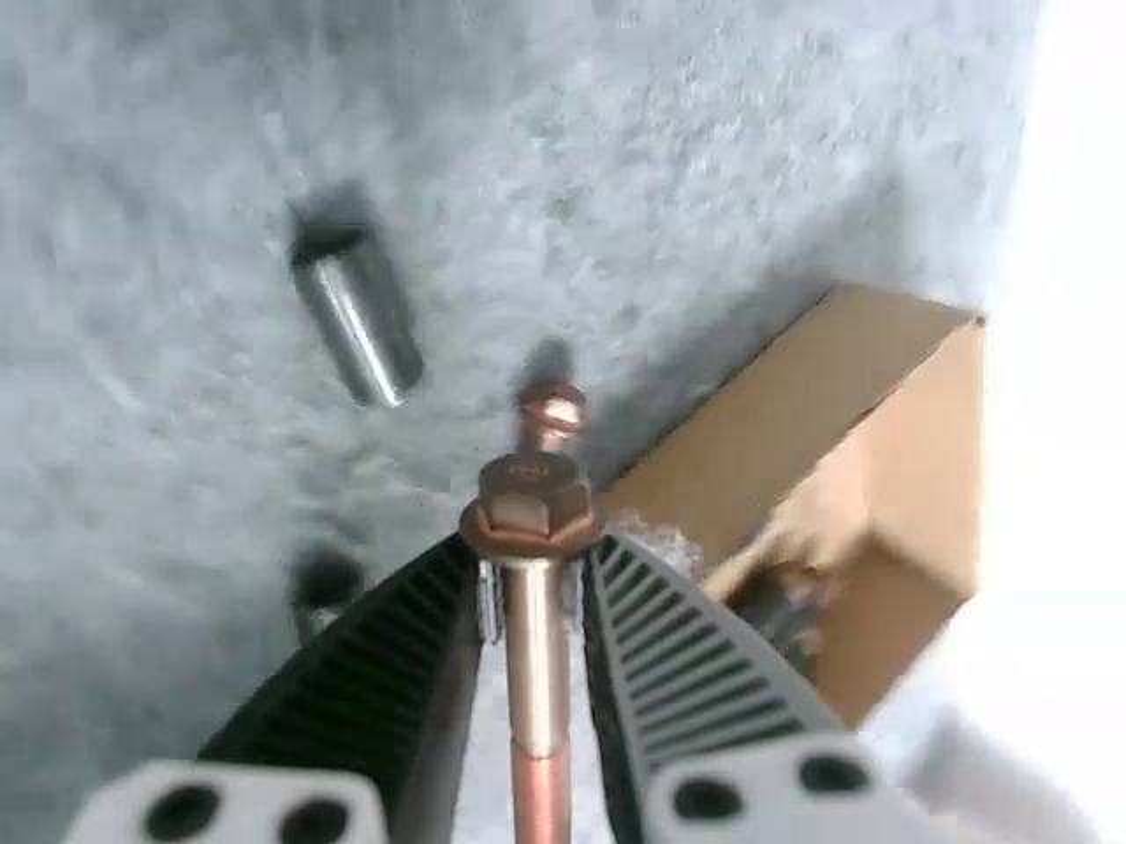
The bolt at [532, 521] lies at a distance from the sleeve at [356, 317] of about 0.076 meters.
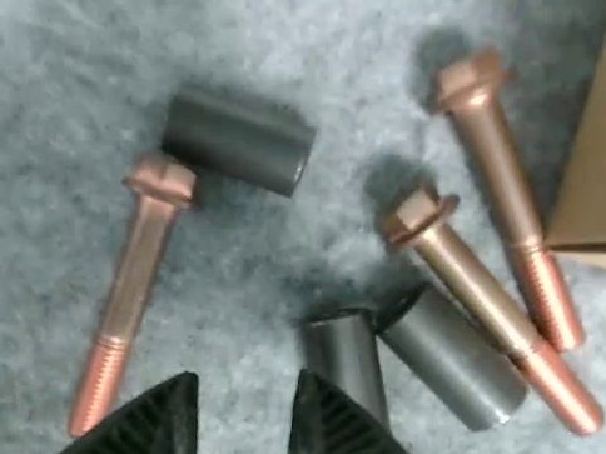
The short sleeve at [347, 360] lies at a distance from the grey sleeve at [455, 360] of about 0.024 meters.
